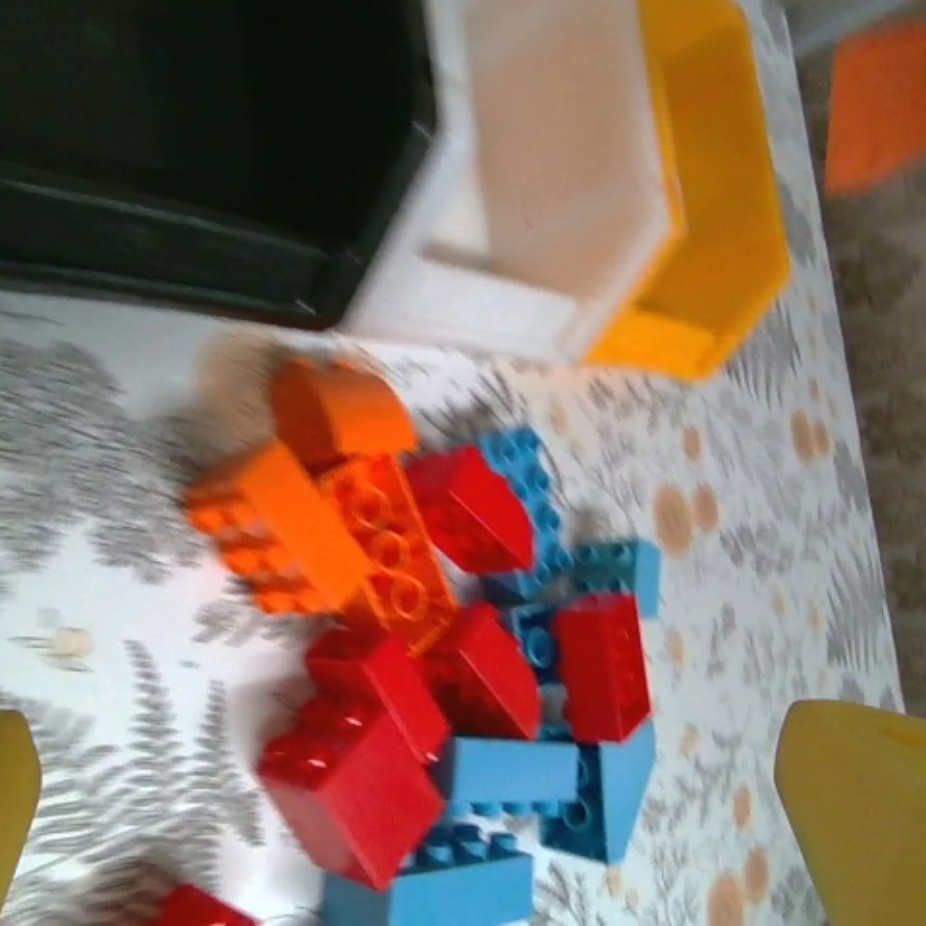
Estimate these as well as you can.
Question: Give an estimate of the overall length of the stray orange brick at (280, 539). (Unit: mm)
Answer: close to 50 mm

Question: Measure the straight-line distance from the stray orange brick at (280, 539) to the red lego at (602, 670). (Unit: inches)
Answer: They're about 5.3 in apart.

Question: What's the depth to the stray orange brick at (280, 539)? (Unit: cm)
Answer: It's about 20.0 cm away.

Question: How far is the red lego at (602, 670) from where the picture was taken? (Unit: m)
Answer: It's about 0.267 m away.

